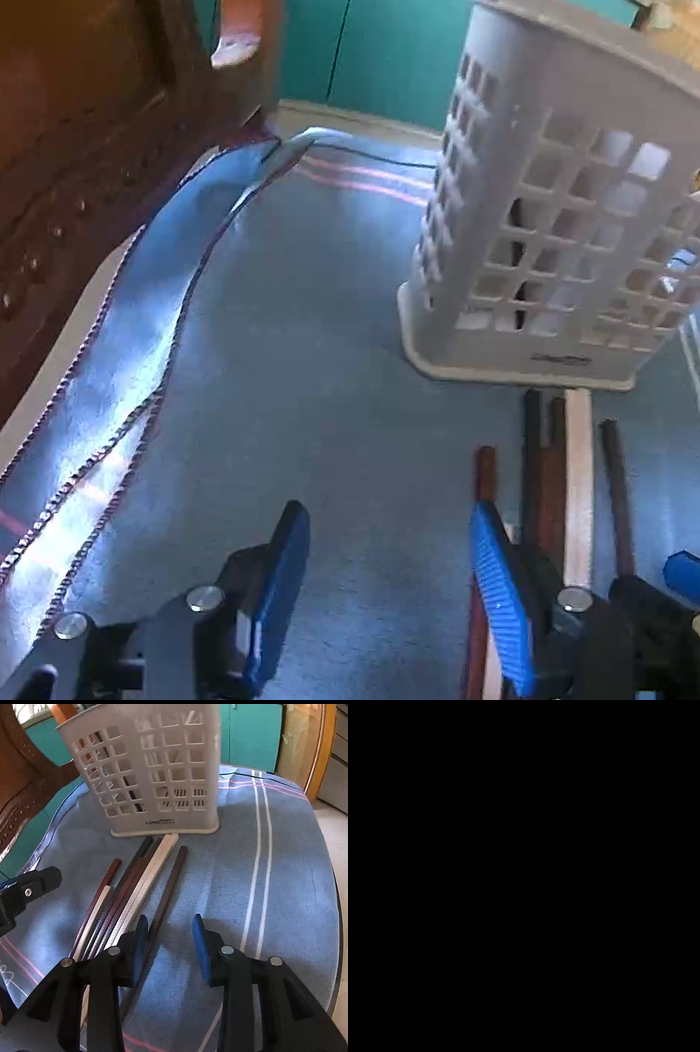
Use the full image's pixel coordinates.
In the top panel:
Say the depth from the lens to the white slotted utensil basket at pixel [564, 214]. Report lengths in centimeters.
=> 14.4 cm.
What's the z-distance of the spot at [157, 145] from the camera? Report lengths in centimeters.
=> 15.5 cm.
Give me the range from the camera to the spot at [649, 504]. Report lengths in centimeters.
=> 17.4 cm.
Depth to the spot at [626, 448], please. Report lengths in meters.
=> 0.194 m.
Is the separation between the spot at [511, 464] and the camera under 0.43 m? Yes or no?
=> Yes.
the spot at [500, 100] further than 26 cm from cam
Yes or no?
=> No.
